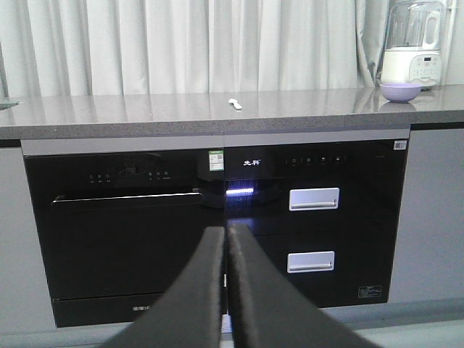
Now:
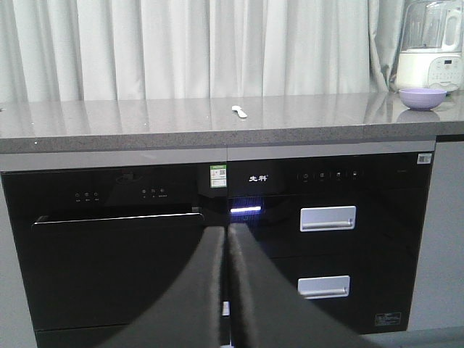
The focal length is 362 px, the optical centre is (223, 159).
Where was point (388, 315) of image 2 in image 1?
[370, 288]
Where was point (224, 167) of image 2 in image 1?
[221, 152]
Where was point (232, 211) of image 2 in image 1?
[228, 192]
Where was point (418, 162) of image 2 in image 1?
[395, 148]
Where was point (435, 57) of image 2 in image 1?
[415, 55]
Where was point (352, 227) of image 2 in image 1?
[336, 207]
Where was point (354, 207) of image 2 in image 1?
[337, 189]
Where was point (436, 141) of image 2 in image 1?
[410, 129]
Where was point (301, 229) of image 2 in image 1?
[290, 208]
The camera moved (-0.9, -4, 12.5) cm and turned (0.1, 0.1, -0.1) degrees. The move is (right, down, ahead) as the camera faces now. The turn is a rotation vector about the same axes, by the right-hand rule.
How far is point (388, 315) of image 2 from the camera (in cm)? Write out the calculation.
Match in image 1: (370, 288)
Lens distortion: small
With the camera's turn undone = (370, 288) rotated by (-0.1, -0.1, 0.1) degrees = (369, 289)
Shift in y = 289 − 315 = -26 px
Pixels from centre = 289 − 159 = 130 px
Depth = (focal length × move down − pixels from centre × move ahead) / shift = (362 × (-4) − 130 × 12.5) / (-26) = (-1448 − 1625) / (-26) = -3073 / (-26) = 118.2 cm
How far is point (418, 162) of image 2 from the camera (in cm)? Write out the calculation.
Match in image 1: (395, 148)
Lens distortion: small
With the camera's turn undone = (395, 148) rotated by (-0.1, -0.1, 0.1) degrees = (394, 149)
Shift in x = 394 − 418 = -24 px
Pixels from centre = 394 − 223 = 171 px
Depth = (focal length × move right − pixels from centre × move ahead) / shift = (362 × (-0.9) − 171 × 12.5) / (-24) = (-325.8 − 2137.5) / (-24) = -2463.3 / (-24) = 102.6 cm
